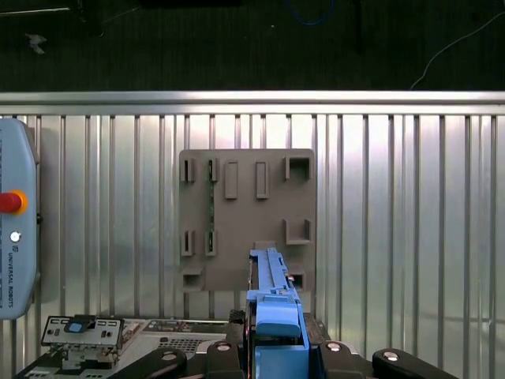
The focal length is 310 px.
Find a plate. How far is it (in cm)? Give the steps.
Location: (244, 221)
Edge pixels: (244, 290), (246, 149)
Size in pixels = √((246 - 244)² + (290 - 149)²) = 141 px
Actual size ≈ 21.6 cm
Distance = focal length × actual size / size in pixels = 310 × 21.6 / 141 = 47.5 cm
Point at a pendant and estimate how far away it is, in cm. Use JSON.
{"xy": [15, 230], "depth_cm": 44.9}
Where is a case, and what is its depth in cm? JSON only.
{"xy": [119, 339], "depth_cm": 36.0}
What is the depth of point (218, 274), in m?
0.48
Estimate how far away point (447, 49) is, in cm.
130.6
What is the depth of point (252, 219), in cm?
47.7
